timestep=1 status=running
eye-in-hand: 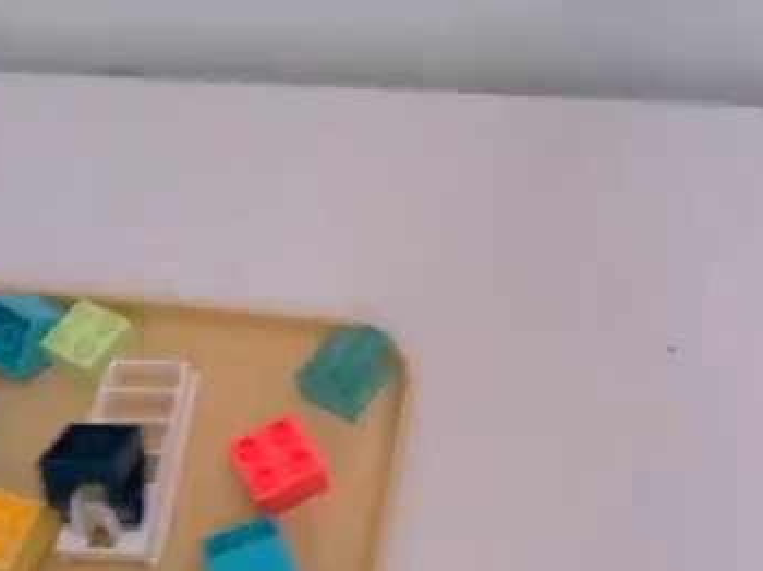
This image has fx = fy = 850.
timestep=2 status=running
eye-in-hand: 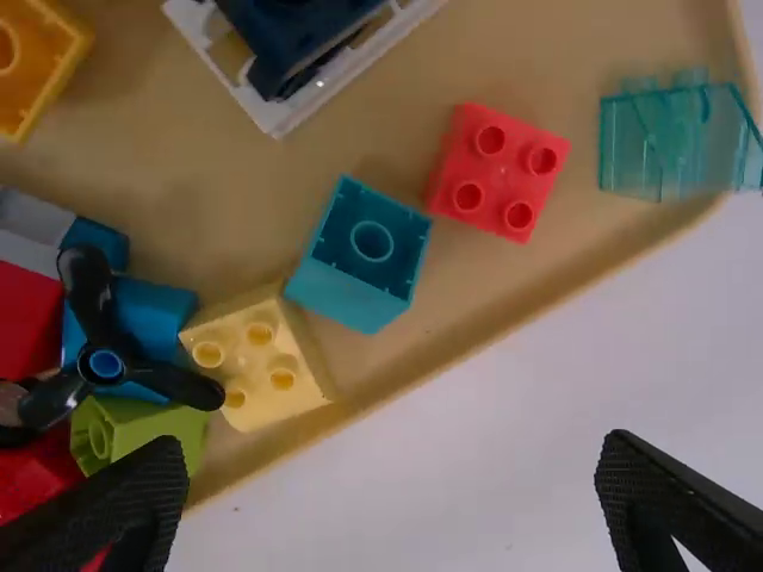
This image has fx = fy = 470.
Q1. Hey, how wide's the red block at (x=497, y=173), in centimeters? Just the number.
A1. 3.4

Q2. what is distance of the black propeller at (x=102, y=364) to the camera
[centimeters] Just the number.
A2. 13.2

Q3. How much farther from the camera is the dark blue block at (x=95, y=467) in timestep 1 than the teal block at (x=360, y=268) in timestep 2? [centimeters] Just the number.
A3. 19.7

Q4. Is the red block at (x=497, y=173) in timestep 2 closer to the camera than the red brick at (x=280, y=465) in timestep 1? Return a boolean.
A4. true

